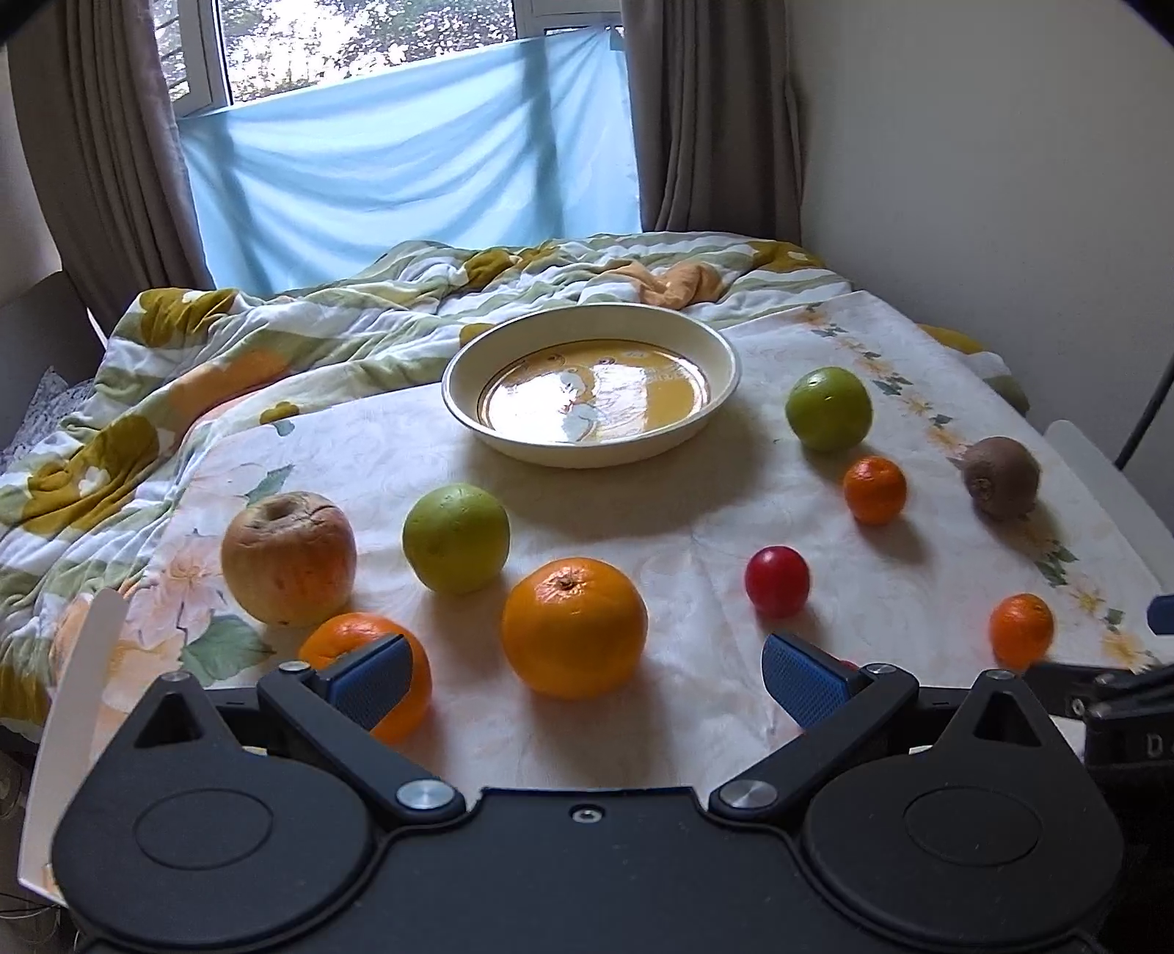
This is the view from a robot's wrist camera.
If you covered the half of the photo that doesn't show the red tomato seen at (776, 571), which half would stay visible, left or right?
(A) right (B) left
Answer: (A) right
If a slot were just wide enough for the red tomato seen at (776, 571) to pass through, could the large orange seen at (577, 617) pass through it too?
(A) no (B) yes
Answer: (A) no
If the robot clears objects from right to left in the image, which does it pick first, the red tomato seen at (776, 571) or the green fruit seen at (458, 528)?
(A) the red tomato (B) the green fruit
Answer: (A) the red tomato
